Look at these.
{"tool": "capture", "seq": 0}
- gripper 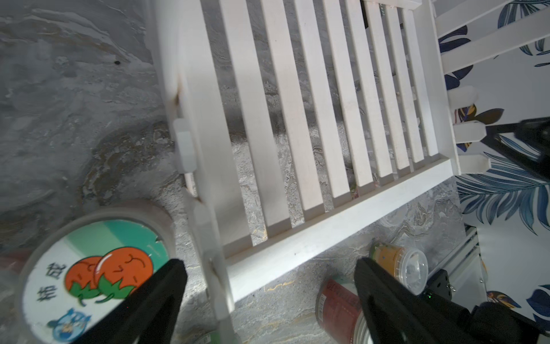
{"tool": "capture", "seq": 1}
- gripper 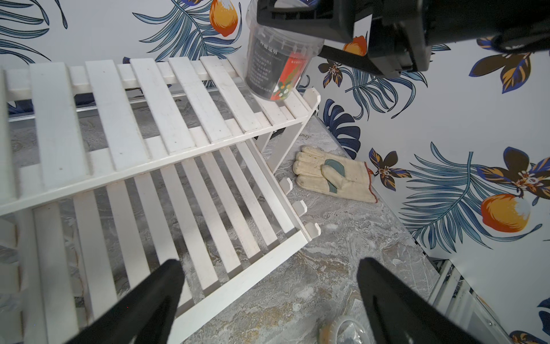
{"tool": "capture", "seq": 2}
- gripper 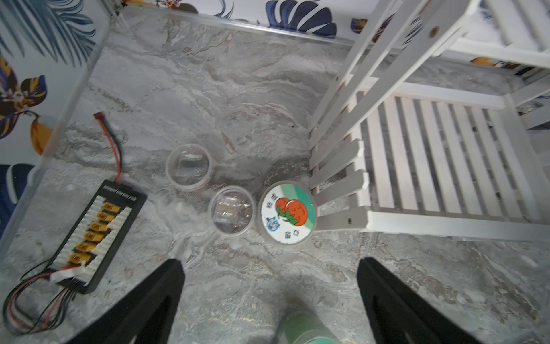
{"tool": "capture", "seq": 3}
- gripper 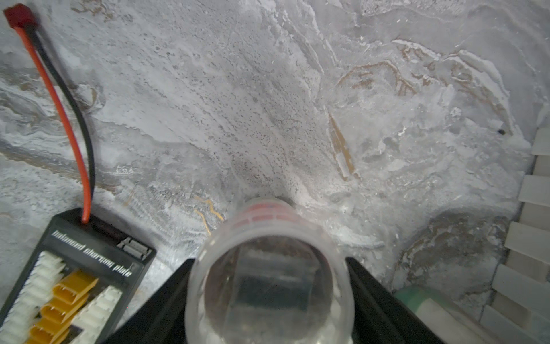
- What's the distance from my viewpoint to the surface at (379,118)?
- 6.0 inches
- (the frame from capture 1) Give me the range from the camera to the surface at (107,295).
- 7.6 inches
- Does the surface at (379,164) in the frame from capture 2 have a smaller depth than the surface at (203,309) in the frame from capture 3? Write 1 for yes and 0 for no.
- 0
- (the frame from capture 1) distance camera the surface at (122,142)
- 5.0 inches
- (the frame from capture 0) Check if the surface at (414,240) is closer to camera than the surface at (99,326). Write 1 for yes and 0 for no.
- 0
